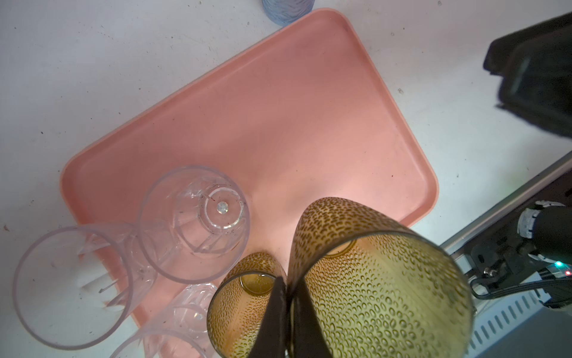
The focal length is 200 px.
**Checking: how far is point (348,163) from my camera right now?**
It's 24.8 cm away.

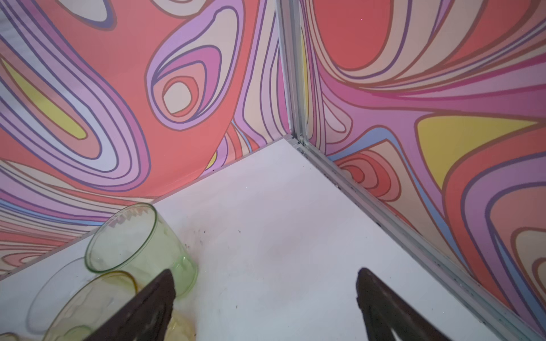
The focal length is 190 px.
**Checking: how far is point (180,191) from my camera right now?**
It's 47.0 cm away.

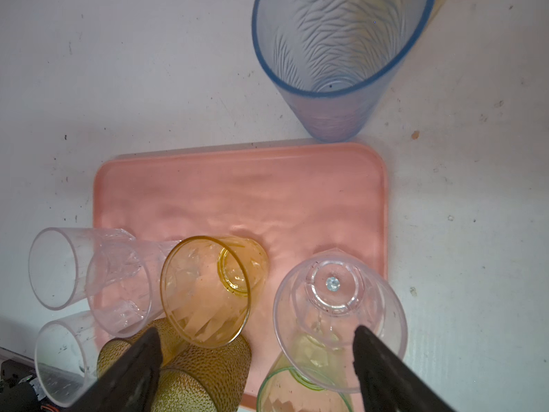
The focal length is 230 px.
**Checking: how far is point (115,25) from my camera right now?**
It's 33.4 cm away.

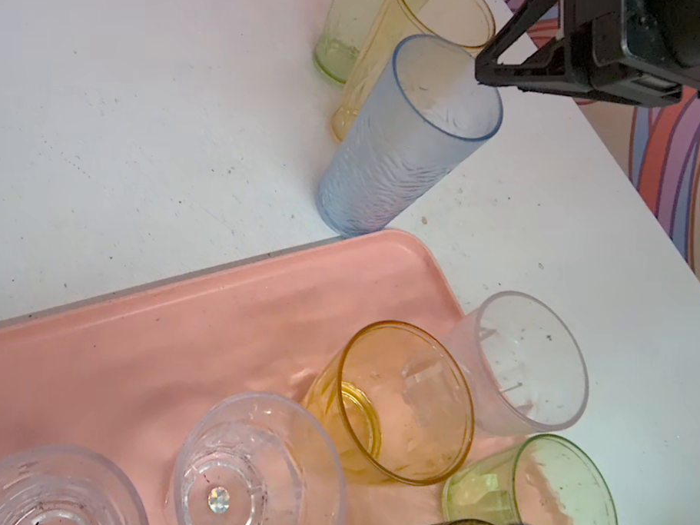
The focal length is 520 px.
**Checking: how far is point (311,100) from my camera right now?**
It's 50.0 cm away.

